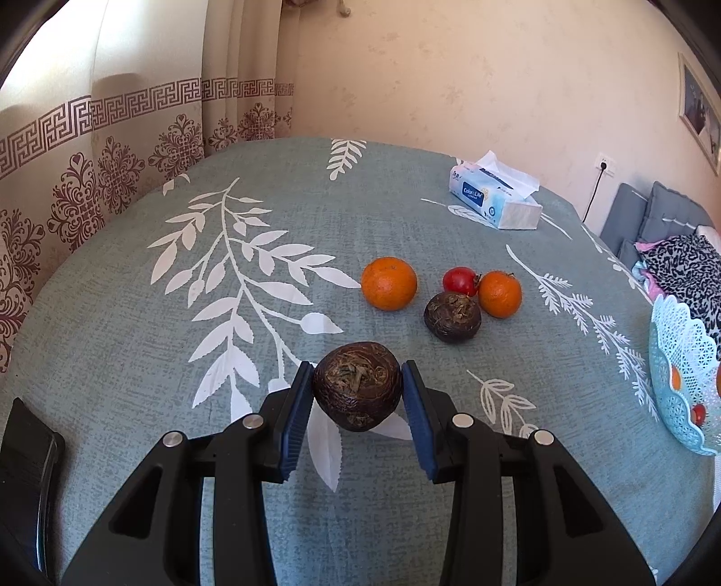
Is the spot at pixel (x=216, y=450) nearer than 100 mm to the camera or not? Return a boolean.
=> True
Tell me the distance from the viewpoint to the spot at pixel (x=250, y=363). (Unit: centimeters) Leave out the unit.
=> 15.3
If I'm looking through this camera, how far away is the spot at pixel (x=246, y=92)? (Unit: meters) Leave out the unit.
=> 0.540
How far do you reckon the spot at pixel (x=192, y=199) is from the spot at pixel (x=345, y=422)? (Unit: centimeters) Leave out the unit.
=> 32.0
